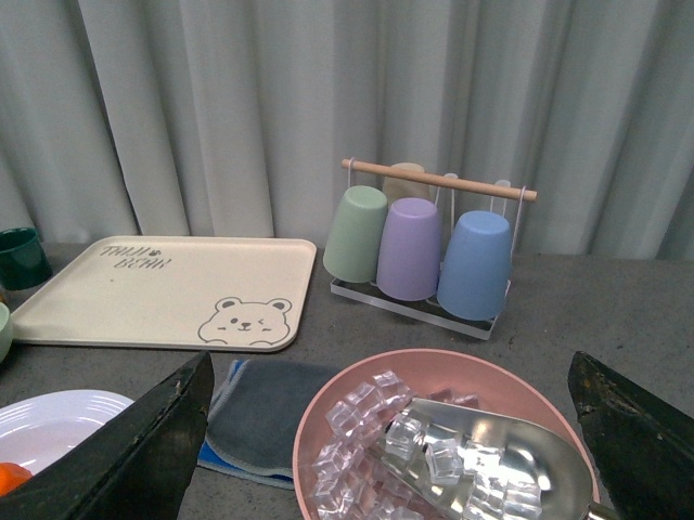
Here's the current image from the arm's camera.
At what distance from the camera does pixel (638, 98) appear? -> 0.614 m
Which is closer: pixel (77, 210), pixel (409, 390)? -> pixel (409, 390)
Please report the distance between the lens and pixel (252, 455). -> 0.388 m
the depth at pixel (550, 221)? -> 0.731 m
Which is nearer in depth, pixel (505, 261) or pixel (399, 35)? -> pixel (505, 261)
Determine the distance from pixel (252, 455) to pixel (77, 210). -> 0.578 m
